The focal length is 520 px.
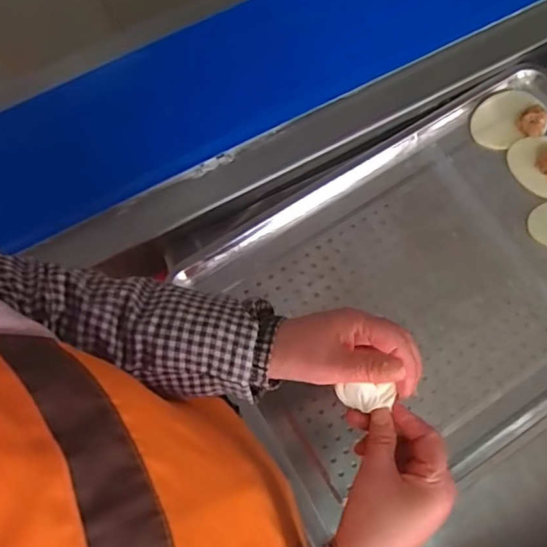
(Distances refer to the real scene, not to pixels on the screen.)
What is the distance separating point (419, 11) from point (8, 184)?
24.18 inches

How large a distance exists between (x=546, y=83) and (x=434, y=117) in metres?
0.165

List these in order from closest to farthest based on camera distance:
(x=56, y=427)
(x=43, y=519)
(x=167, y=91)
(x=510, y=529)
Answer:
(x=43, y=519)
(x=56, y=427)
(x=510, y=529)
(x=167, y=91)

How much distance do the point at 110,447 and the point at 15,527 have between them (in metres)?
0.053

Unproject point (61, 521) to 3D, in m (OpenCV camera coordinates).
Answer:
(-0.082, 0.098, 0.219)

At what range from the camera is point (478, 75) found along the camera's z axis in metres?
0.659

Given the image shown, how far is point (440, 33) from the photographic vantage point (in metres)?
0.657

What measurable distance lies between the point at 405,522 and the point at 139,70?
2.113 ft

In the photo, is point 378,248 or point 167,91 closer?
point 378,248

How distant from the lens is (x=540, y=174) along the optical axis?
623mm

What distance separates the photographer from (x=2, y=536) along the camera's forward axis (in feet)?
0.665

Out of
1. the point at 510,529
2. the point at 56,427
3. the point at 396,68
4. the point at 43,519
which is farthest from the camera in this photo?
the point at 396,68

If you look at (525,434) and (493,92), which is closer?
(525,434)

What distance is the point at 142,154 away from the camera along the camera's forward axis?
802 millimetres

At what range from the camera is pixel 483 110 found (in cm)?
65.8

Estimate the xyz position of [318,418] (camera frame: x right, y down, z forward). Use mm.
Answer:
(54, 166, 595)

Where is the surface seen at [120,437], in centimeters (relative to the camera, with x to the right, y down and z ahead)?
(-7.1, 7.9, 26.2)

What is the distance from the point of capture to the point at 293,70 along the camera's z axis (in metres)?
0.756

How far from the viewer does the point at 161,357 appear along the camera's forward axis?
380 millimetres

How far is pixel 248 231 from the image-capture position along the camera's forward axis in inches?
25.57

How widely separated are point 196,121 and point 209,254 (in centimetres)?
24.5

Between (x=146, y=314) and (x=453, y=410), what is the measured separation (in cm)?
37.2

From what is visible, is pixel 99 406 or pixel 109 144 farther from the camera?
pixel 109 144
